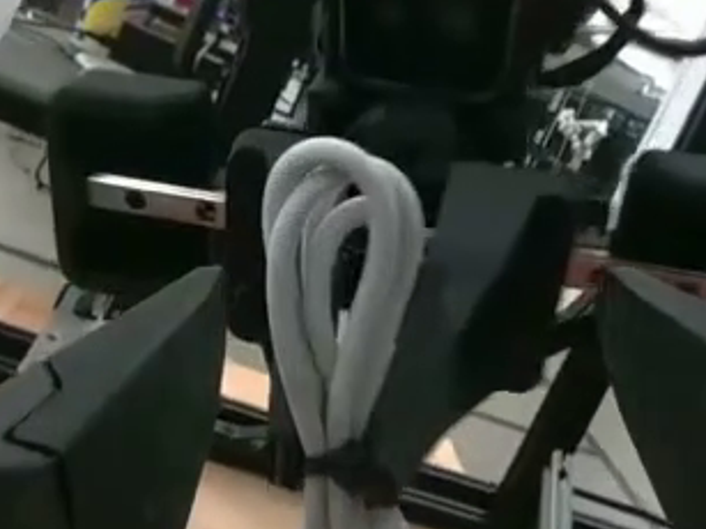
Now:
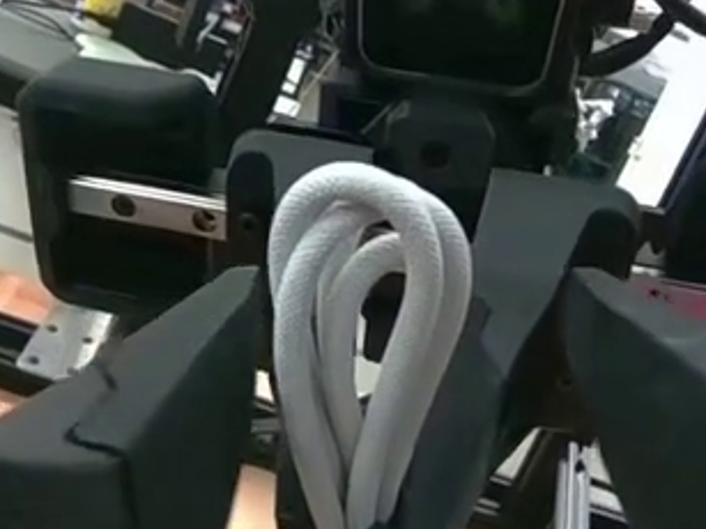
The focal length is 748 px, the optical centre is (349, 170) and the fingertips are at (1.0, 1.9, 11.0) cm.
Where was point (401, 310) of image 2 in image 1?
[367, 259]
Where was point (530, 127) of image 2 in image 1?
[490, 128]
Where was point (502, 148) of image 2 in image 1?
[464, 146]
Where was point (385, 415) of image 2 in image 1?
[356, 348]
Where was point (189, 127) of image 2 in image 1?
[194, 129]
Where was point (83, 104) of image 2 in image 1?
[100, 108]
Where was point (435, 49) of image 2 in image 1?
[406, 60]
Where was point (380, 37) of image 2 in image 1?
[358, 50]
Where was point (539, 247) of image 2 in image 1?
[491, 225]
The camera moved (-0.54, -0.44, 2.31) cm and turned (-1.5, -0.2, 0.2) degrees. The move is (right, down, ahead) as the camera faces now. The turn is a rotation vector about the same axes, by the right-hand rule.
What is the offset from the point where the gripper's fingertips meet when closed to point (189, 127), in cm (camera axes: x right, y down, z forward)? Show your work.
Same point in image 1: (194, 129)
Lens distortion: small, but the parallax is too slight for a reliable depth
Depth ≈ 16.9 cm
Right of the camera = (x - centre x) × depth / focal length = (189 - 349) × 16.9 / 748 = -3.6 cm
Down from the camera = (y - centre y) × depth / focal length = (127 - 170) × 16.9 / 748 = -1.0 cm
From the fingertips = (right, down, depth) - fingertips = (-3.6, -1.0, 16.9) - (1.0, 1.9, 11.0) = (-4.6, -2.9, 5.9) cm
Between the fingers? no
